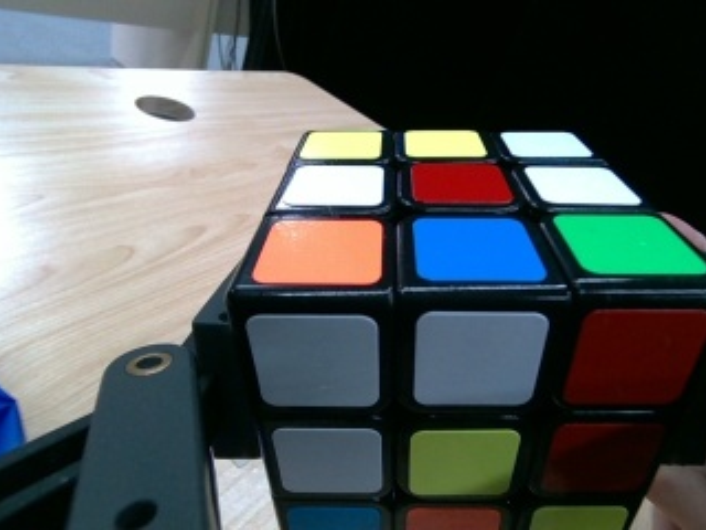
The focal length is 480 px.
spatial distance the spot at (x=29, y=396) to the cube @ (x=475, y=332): 20 cm
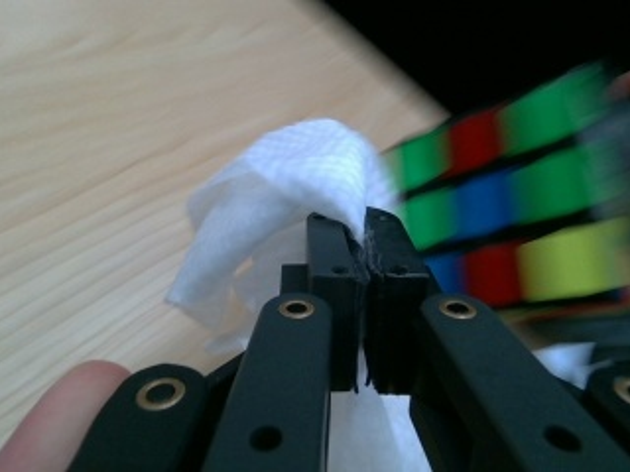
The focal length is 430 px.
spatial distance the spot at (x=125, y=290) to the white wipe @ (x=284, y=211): 10 cm
